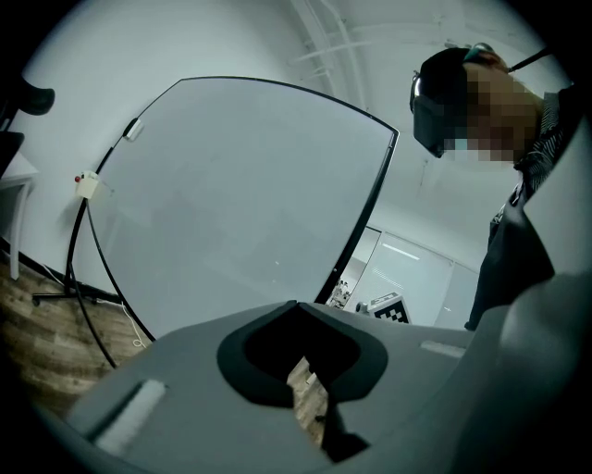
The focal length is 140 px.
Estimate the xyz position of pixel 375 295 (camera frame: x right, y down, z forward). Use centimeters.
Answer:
(124.3, 96.0, 193.9)

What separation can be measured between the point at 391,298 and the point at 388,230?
99.26 inches

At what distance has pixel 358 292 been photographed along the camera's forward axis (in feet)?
6.856

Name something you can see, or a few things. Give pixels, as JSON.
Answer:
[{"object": "whiteboard", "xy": [249, 204]}]

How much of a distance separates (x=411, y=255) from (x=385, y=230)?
629 millimetres

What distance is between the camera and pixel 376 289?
197.3 cm

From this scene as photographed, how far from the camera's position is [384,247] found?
7.094 feet

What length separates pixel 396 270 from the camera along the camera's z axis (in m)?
1.923

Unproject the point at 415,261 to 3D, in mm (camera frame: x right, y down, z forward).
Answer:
(1905, 421, 1815)

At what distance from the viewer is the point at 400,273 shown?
187.1cm

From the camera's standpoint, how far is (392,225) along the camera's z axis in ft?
7.298

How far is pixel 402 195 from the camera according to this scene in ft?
7.502

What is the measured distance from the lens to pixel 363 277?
2.146 m
